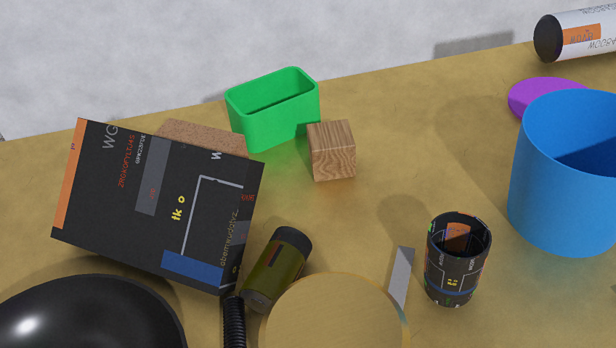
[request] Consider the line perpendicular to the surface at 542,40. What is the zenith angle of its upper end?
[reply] roughly 90°
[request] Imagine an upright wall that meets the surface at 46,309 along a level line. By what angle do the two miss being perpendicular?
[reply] roughly 52°
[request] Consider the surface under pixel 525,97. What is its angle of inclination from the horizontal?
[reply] roughly 0°
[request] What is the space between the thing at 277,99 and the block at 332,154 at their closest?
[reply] roughly 31 millimeters
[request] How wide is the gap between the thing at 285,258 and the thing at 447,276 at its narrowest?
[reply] roughly 86 millimeters
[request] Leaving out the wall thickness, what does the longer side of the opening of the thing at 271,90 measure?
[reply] roughly 79 millimeters
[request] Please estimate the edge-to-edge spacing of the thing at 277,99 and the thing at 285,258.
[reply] roughly 121 millimeters
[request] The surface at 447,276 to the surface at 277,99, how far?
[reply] roughly 284 millimeters
